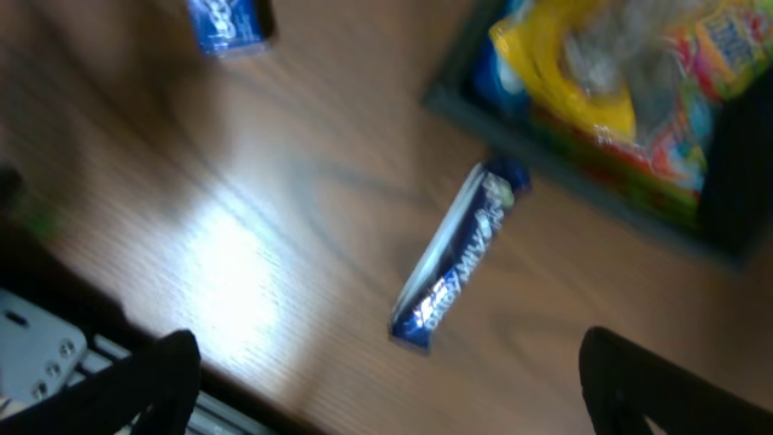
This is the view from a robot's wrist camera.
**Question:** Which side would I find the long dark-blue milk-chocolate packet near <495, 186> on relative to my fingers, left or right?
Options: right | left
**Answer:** right

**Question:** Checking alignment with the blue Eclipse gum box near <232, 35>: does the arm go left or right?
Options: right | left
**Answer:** left

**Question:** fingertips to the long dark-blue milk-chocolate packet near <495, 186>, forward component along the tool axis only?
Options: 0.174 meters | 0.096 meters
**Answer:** 0.174 meters

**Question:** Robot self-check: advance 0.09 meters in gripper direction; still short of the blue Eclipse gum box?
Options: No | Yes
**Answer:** Yes

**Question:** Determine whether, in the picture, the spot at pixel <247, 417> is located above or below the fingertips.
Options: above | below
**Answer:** below

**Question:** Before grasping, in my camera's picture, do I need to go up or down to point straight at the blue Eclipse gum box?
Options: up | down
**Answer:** up

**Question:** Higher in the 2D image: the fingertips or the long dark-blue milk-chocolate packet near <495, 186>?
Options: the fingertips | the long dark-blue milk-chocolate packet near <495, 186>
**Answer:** the long dark-blue milk-chocolate packet near <495, 186>

